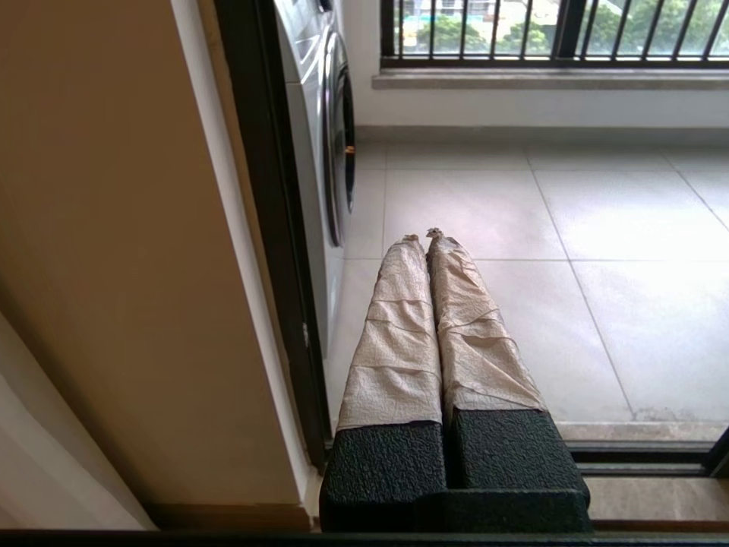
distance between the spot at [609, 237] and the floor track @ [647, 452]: 0.887 m
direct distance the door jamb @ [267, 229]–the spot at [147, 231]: 0.143 m
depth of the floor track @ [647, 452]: 0.959 m
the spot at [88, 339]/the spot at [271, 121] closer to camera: the spot at [271, 121]
